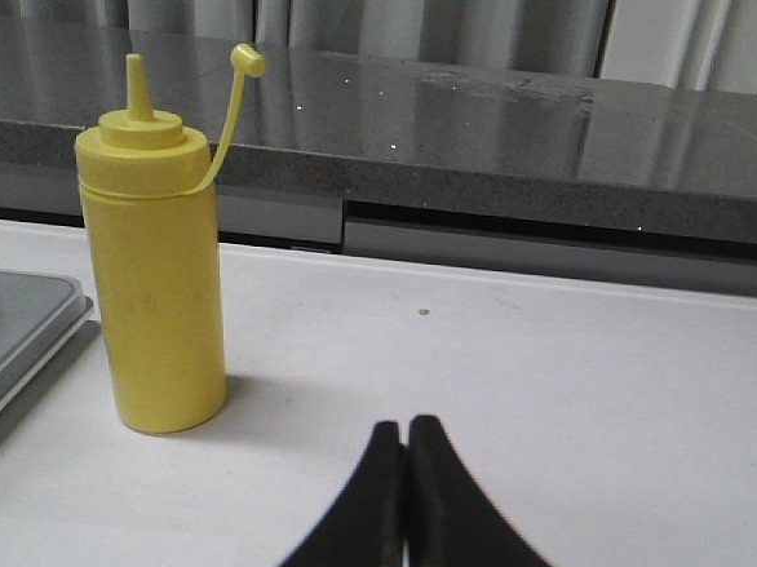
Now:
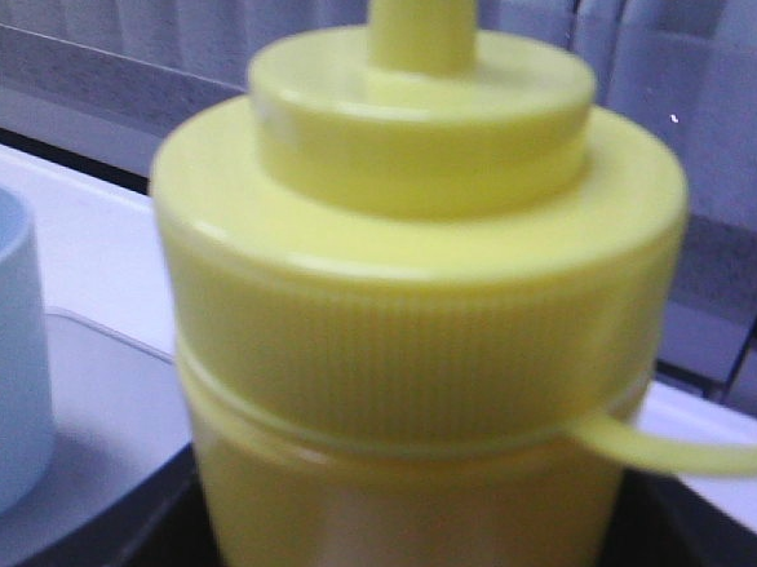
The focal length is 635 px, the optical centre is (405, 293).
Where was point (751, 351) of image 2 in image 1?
[347, 221]
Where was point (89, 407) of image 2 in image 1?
out of view
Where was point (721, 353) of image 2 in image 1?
[334, 227]
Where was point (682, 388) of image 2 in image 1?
[322, 253]
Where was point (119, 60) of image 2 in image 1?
out of view
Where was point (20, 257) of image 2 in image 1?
out of view
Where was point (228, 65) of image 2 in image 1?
out of view
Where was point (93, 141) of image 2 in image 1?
out of view
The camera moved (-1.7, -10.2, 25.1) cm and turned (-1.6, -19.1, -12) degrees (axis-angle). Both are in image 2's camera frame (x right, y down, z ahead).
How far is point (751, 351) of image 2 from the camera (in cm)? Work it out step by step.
Match in image 1: (347, 221)
Lens distortion: small
With the camera's turn undone = (347, 221) rotated by (1.6, 19.1, 12) degrees = (580, 212)
Shift in x = 580 - 751 = -171 px
Pixels from centre = 580 - 405 = 175 px
Depth = (focal length * move right - pixels from centre * move ahead) / shift = (635 * (-1.7) - 175 * 25.1) / (-171) = (-1079.5 - 4392.5) / (-171) = -5472 / (-171) = 32.0 cm
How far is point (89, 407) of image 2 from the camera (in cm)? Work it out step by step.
Match in image 1: out of view, so can't triangulate
Depth by eye: about 23.0 cm
